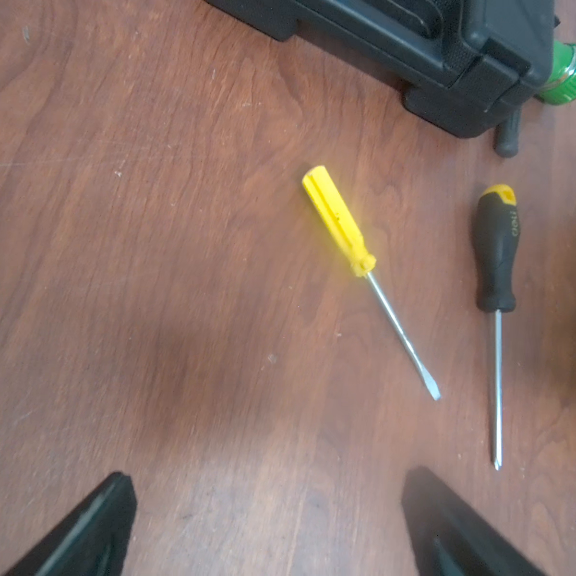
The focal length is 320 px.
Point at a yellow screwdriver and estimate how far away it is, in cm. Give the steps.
Location: (319, 185)
Edge pixels: (310, 170), (437, 400)
Size in the image = sqrt((437 - 310)^2 + (400 - 170)^2) = 263 px
True size: about 16.2 cm
Distance = focal length * true size / size in the image = 320 * 16.2 / 263 = 19.7 cm
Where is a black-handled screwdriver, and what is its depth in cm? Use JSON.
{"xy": [495, 226], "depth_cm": 22.9}
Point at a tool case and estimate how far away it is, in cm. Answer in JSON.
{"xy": [469, 51], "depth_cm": 19.7}
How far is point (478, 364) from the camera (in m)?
0.228
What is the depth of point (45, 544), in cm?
6.5
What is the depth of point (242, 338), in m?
0.185
